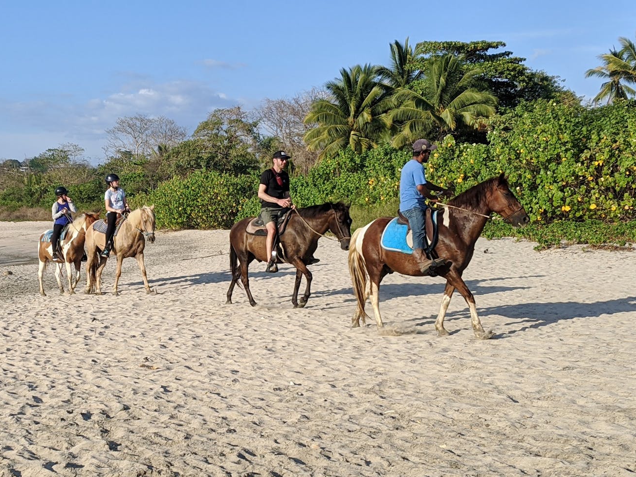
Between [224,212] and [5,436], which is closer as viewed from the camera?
[5,436]

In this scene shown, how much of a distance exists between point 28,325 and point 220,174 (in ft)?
78.8

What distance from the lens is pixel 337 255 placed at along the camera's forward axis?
18999 mm

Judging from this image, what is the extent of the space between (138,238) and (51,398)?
7.32 metres

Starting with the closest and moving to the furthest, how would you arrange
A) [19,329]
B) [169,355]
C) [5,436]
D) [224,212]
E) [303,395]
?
[5,436], [303,395], [169,355], [19,329], [224,212]

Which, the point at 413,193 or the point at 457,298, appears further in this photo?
the point at 457,298

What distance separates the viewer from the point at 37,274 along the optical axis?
59.0ft

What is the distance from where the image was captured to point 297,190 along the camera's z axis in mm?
28782

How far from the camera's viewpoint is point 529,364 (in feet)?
22.5

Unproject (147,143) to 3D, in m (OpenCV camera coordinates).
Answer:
(-18.29, -10.14, 66.83)

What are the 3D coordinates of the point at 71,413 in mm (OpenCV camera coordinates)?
(-2201, 1558, 5557)

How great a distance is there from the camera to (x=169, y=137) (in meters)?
68.1

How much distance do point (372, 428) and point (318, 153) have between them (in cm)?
4188

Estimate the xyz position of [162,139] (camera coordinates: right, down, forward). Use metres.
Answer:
(-16.90, -10.76, 67.77)

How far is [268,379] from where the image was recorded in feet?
21.8

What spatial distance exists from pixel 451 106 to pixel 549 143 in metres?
17.9

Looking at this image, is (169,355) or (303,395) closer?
(303,395)

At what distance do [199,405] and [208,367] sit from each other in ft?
4.55

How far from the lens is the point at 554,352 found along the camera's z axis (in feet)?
24.2

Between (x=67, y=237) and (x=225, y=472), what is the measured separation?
10.5 metres

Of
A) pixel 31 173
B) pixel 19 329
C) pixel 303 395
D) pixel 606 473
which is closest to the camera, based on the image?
pixel 606 473

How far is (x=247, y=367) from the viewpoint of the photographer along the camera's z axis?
23.4 ft

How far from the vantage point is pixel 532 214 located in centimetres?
1962
